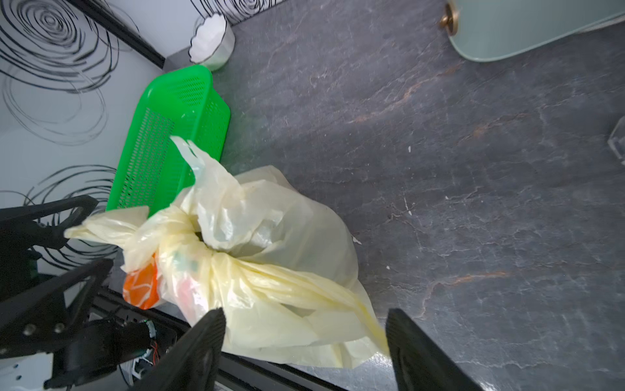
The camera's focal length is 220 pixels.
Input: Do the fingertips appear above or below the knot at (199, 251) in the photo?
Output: In the photo, the fingertips are below the knot at (199, 251).
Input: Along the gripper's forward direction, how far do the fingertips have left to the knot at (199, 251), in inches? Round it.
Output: Looks like 2 inches.
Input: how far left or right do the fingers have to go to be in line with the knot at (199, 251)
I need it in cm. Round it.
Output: 7 centimeters to the left to line up with the knot at (199, 251).
